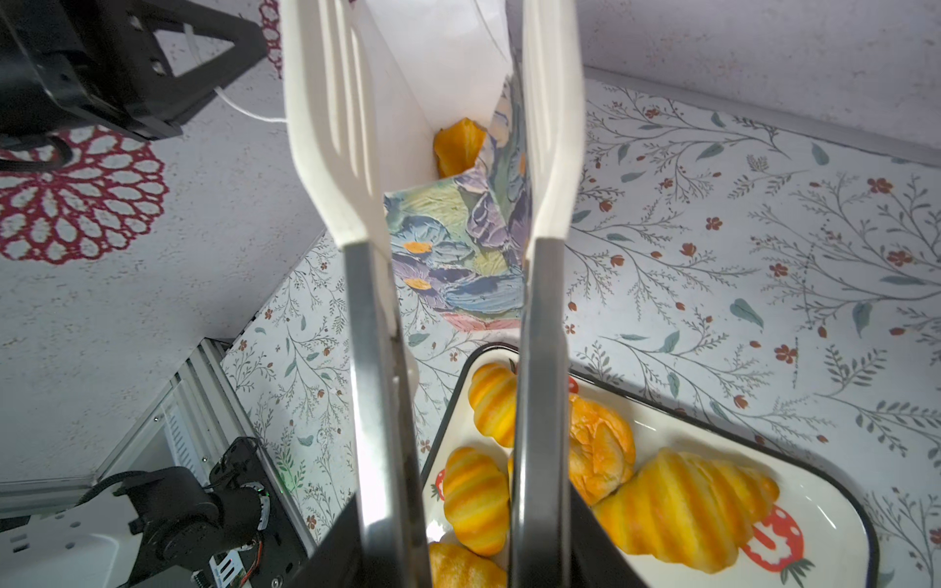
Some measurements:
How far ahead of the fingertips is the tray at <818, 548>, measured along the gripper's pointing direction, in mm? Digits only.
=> 79
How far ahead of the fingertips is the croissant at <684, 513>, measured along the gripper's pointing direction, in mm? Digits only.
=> 91
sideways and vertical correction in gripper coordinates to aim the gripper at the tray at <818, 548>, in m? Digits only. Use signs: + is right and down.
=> (0.278, 0.201)
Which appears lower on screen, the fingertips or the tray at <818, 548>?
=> the tray at <818, 548>
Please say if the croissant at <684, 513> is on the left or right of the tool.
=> right
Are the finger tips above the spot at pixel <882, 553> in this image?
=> yes
